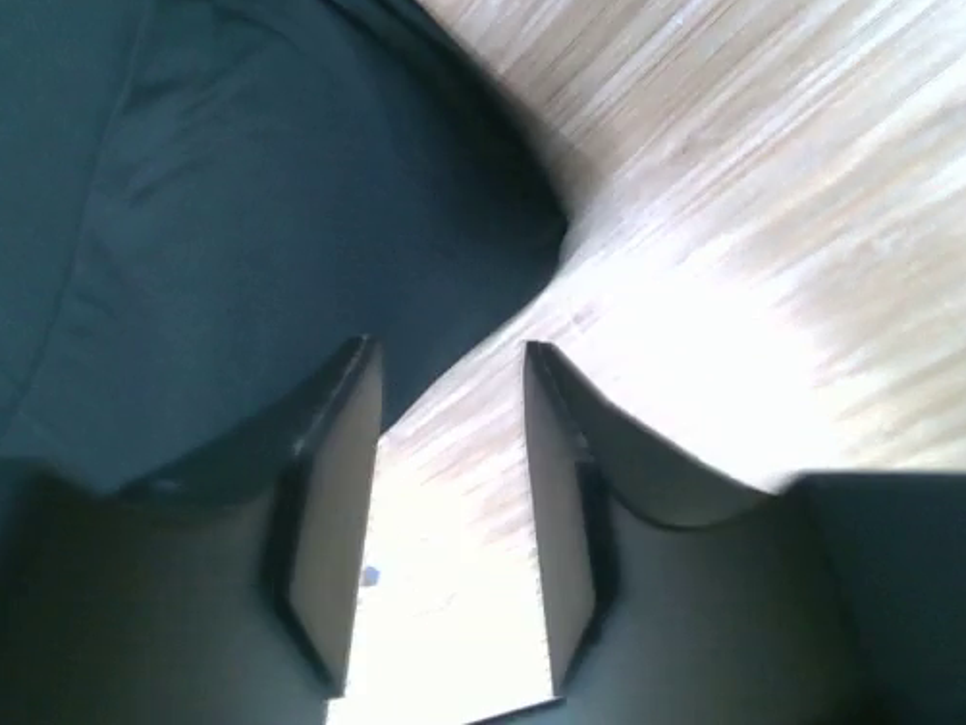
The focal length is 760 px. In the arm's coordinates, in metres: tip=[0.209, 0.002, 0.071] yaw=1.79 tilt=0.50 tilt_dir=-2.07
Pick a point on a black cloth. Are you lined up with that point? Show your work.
Black cloth: pixel (164, 151)
Going straight down, the gripper lands at: (529, 232)
Gap right in the picture ≈ -0.113 m
Gap up in the picture ≈ 0.004 m
Picture right, in the arm's axes = (cos(yaw), sin(yaw)) = (cos(1.79), sin(1.79)) = (-0.217, 0.976)
Picture up, in the arm's axes = (-sin(yaw), cos(yaw)) = (-0.976, -0.217)
Move = gap right × picture right + gap up × picture up = -0.113 × (-0.217, 0.976) + 0.004 × (-0.976, -0.217) = (0.021, -0.111) m
Target = tip + move = (0.209, 0.002) + (0.021, -0.111) = (0.230, -0.109) m
Length of the move = √(0.021² + (-0.111)²) = 0.113 m
Lined up (within 0.02 m)? 0.113 ≥ 0.02, so no
